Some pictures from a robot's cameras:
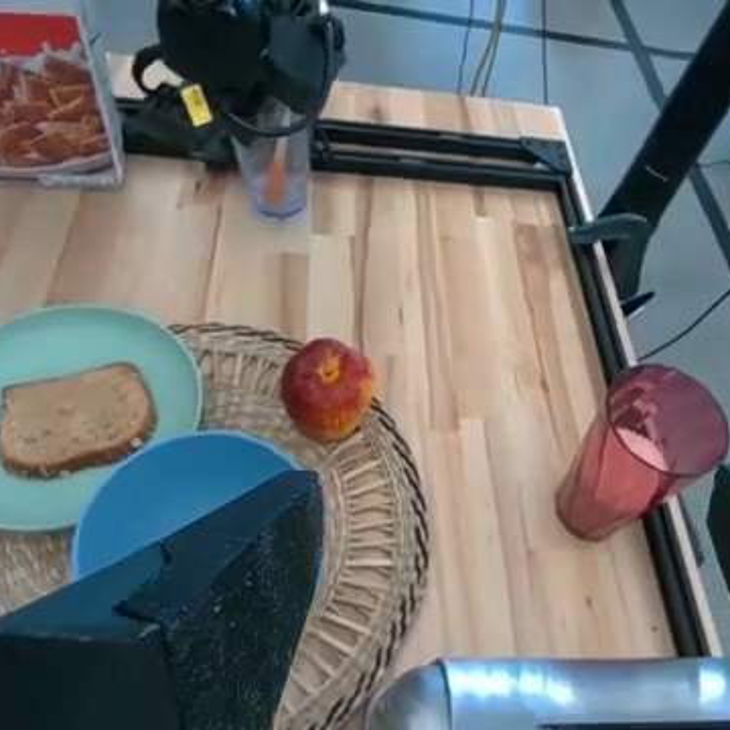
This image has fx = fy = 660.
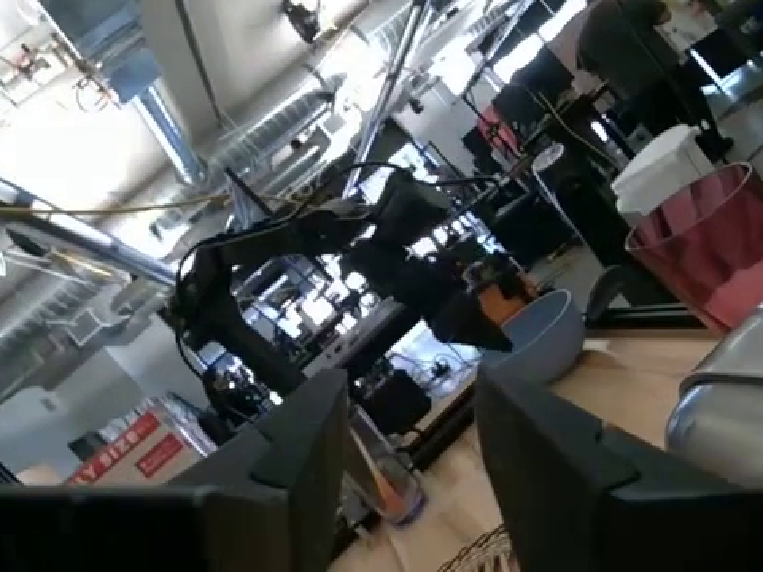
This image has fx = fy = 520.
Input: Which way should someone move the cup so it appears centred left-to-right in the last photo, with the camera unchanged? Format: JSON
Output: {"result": "left"}
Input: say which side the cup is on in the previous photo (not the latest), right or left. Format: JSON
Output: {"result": "right"}
